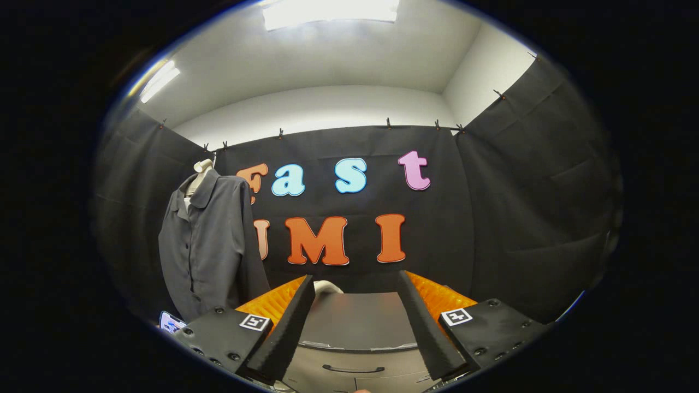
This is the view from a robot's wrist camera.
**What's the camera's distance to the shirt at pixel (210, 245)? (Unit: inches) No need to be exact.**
Maybe 14 in.

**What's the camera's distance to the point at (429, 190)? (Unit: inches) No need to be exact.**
Maybe 41 in.

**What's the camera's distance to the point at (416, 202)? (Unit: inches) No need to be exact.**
Maybe 41 in.

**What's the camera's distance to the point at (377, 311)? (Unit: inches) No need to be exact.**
Maybe 15 in.

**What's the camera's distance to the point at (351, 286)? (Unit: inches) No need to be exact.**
Maybe 37 in.

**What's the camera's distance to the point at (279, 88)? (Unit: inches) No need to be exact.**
Maybe 70 in.

